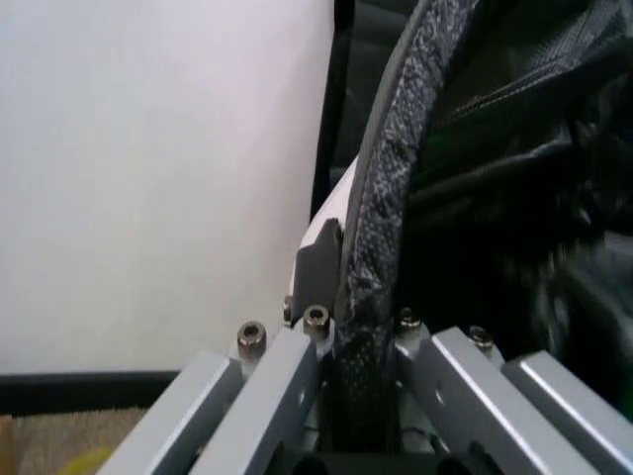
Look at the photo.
the surface at (191, 273) distance from lens:
42.1cm
estimated depth of the surface at (115, 260):
39.3cm
estimated depth of the surface at (215, 333):
46.1cm
the surface at (340, 28) observed depth:
34.5cm
the surface at (65, 290) observed depth:
39.2cm
the surface at (227, 130) depth (from camera):
37.1cm
the surface at (123, 125) camera range:
34.5cm
the surface at (340, 28) / the surface at (115, 260) distance:
33.6cm
